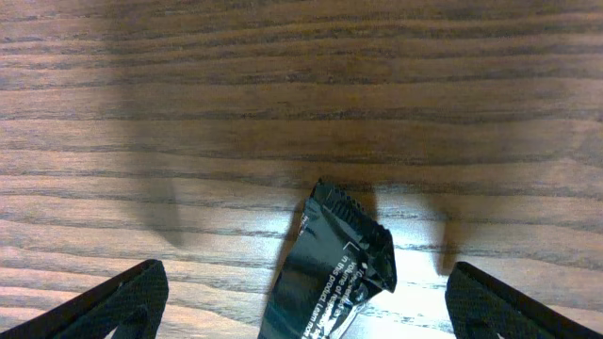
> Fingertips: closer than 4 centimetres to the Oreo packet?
Yes.
